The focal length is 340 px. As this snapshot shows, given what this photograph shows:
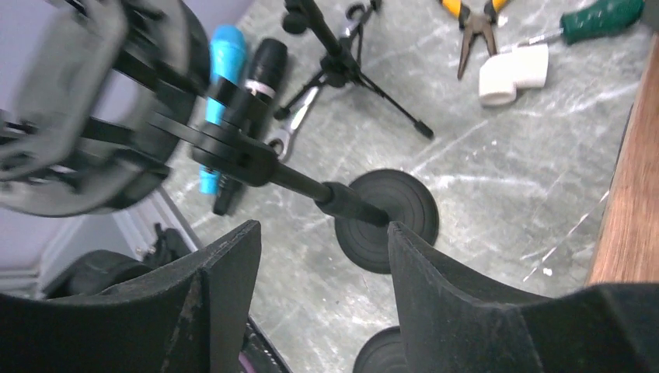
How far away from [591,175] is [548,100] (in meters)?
0.08

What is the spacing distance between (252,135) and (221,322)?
1.190 ft

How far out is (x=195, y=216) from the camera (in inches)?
18.39

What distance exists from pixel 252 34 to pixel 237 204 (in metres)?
0.25

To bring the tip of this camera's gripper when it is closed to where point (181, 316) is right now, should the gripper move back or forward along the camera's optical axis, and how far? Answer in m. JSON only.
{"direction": "back", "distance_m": 0.074}

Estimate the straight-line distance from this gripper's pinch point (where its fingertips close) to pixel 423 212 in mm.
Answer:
206

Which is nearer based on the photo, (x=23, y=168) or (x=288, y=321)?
(x=23, y=168)

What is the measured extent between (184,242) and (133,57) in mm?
392

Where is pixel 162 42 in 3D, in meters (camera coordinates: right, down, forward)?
(-0.065, -0.053, 0.125)

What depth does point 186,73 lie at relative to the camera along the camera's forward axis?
124 mm

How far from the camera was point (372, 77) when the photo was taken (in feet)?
1.32

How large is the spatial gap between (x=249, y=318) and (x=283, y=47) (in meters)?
0.34

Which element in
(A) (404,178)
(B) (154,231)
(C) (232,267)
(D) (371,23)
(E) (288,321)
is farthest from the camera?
(B) (154,231)

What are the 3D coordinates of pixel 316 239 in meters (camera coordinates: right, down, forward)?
(-0.022, 0.063, 0.388)

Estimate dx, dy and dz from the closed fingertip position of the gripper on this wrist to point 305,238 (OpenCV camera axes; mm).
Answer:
(-29, 43, 244)

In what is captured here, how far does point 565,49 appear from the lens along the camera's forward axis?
0.33 meters

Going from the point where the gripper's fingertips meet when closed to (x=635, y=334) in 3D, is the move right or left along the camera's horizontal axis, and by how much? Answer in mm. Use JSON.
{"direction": "right", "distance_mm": 33}

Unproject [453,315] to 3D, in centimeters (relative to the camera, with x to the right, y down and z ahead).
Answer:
(2.3, 2.6, 6.6)

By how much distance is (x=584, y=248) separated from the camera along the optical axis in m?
0.29

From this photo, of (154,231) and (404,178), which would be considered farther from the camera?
(154,231)

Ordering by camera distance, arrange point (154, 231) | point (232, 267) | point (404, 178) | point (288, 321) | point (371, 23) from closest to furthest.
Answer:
point (232, 267) → point (404, 178) → point (288, 321) → point (371, 23) → point (154, 231)

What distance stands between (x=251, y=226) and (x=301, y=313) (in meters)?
0.27

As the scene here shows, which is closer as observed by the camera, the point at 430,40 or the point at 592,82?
the point at 592,82

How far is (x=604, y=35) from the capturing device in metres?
0.31

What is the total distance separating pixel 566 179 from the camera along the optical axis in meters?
0.30

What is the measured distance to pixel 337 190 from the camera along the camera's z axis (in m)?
0.23

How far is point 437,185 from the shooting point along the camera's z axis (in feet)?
1.14
